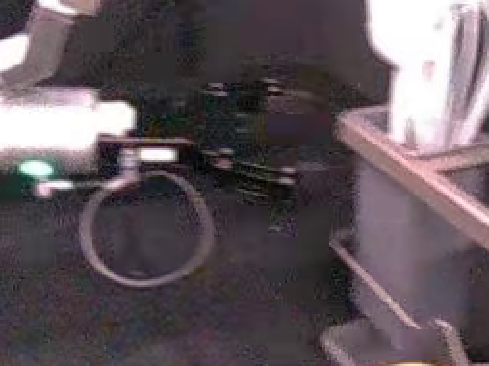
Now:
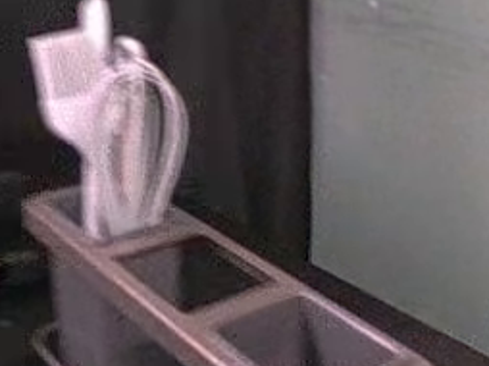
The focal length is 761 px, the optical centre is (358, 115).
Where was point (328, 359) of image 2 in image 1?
out of view
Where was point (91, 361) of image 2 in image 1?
[393, 265]
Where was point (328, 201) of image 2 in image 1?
out of view
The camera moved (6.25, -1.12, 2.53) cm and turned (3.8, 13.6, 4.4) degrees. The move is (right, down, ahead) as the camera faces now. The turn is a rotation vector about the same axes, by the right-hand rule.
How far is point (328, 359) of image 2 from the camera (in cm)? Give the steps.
Same point in image 1: out of view, so can't triangulate
Depth by eye ≈ 30.1 cm
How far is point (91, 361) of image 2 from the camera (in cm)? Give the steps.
Same point in image 1: (393, 265)
Lens distortion: small
With the camera's turn undone = (393, 265) rotated by (-3.8, -13.6, -4.4) degrees = (224, 325)
Parallax in x = 224 − 91 = 133 px
Pixels from centre = 224 − 358 = -134 px
Depth = (focal length × move right − pixels from centre × move ahead) / parallax = (761 × 6.25 − (-134) × 2.53) / 133 = (4756.25 − (-339.02)) / 133 = 5095.27 / 133 = 38.3 cm
